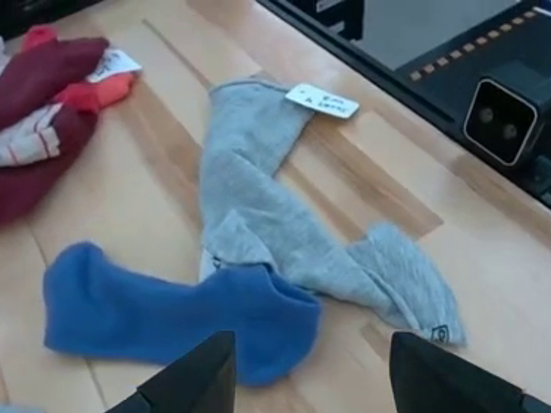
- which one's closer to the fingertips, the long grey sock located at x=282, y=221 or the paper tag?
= long grey sock
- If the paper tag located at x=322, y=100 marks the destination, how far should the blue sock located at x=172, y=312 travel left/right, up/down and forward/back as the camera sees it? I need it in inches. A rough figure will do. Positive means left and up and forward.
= [-4, 6, 4]
